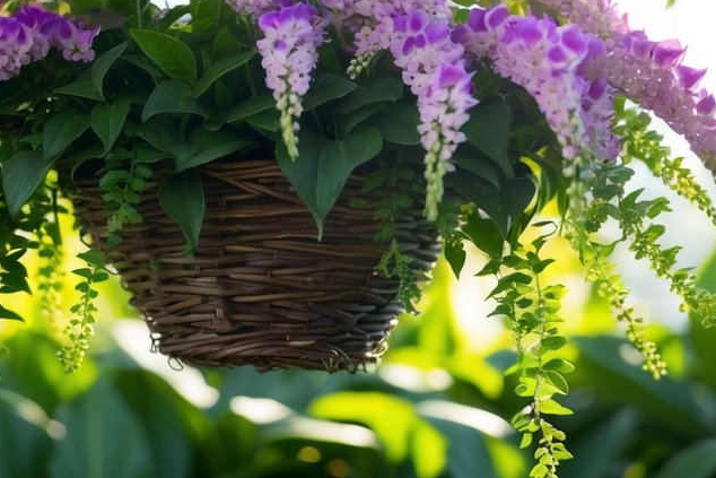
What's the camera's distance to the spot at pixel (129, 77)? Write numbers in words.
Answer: five feet
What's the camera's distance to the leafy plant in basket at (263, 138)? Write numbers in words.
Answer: five feet
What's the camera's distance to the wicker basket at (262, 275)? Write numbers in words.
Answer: five feet
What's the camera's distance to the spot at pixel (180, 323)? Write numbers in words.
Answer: five feet
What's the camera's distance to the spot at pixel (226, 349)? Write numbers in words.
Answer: five feet
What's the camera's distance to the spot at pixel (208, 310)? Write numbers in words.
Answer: five feet
